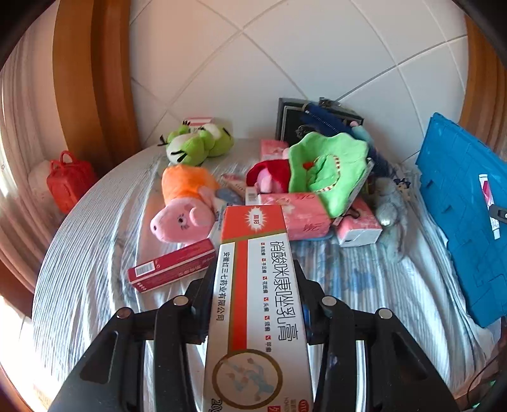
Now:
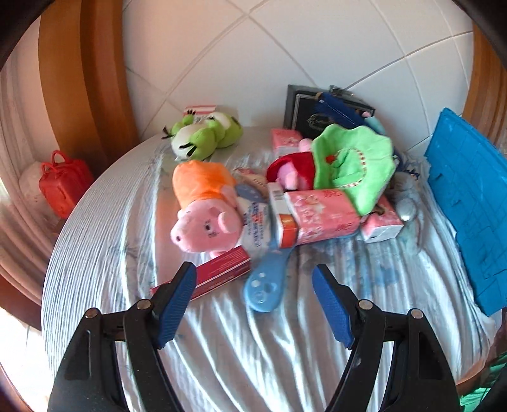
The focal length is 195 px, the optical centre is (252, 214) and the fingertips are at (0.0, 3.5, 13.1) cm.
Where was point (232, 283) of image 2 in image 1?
[199, 273]
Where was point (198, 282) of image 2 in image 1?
[166, 266]
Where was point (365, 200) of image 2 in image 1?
[337, 202]
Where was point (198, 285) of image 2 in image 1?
[165, 269]
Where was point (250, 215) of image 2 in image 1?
[223, 213]
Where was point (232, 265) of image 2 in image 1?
[197, 253]
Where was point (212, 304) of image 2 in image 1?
[179, 289]
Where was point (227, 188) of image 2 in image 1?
[205, 189]
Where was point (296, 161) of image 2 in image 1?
[271, 166]
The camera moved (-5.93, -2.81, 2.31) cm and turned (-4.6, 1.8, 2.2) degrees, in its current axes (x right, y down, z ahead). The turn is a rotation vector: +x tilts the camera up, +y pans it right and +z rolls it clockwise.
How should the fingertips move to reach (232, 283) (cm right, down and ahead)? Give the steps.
In image 1: (199, 273)
Lens distortion: small
With the camera's turn undone = (199, 273) rotated by (4.6, -1.8, -2.2) degrees = (196, 259)
Shift in x = 196 - 232 = -36 px
Pixels from centre = 196 - 252 = -56 px
Depth = (focal length * move right - pixels from centre * move ahead) / shift = (195 * (-5.93) - (-56) * 2.31) / (-36) = (-1156.35 - (-129.36)) / (-36) = -1026.99 / (-36) = 28.5 cm
Right of the camera ~ -3.1 cm
Down from the camera ~ 10.6 cm
Offset = (right, down, depth) - fingertips = (-3.1, 10.6, 28.5) - (0.0, 3.5, 13.1) = (-3.1, 7.1, 15.4) cm
Would the fingertips close on that exact spot? no
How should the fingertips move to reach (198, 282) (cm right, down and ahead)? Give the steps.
In image 1: (166, 266)
Lens distortion: too large to triangulate
Estimated depth ~ 23.4 cm
Right of the camera ~ -6.9 cm
Down from the camera ~ 8.7 cm
Offset = (right, down, depth) - fingertips = (-6.9, 8.7, 23.4) - (0.0, 3.5, 13.1) = (-6.9, 5.2, 10.3) cm
Would the fingertips close on that exact spot? no
